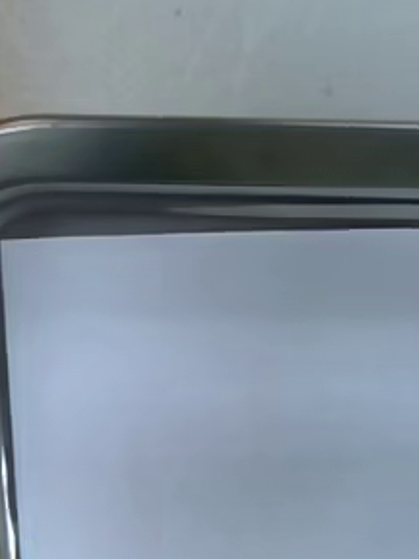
How far off is the surface at 361,117 from whoever took this picture (cm)? Tell me briefly. Approximately 18 centimetres.
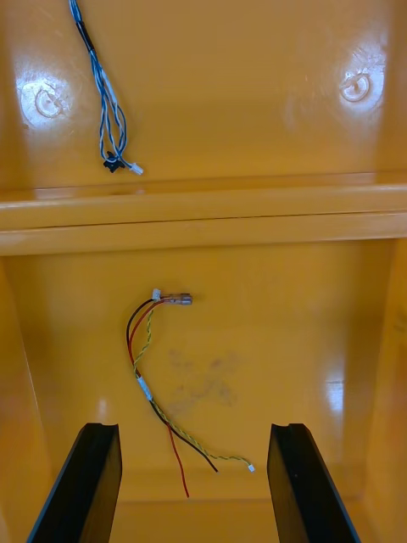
How far off is the surface at 130,232 from whoever took this picture (cm)? Tell me briefly. Approximately 19 centimetres.
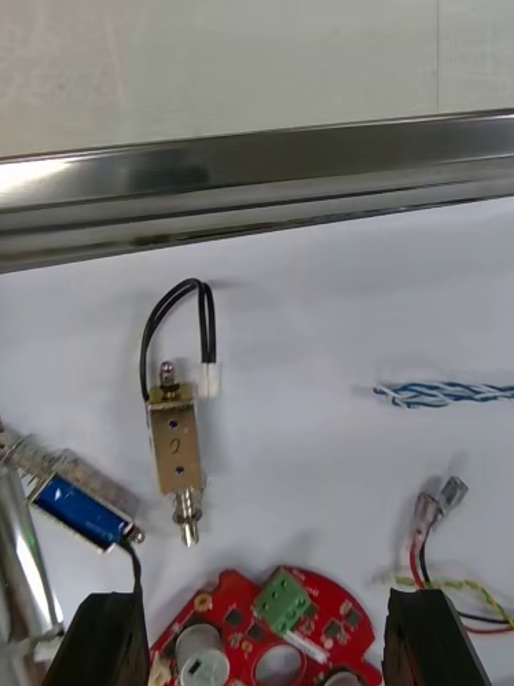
How far off is the surface at 114,149 from whoever took this picture (cm)? Tell me briefly. Approximately 13 centimetres.
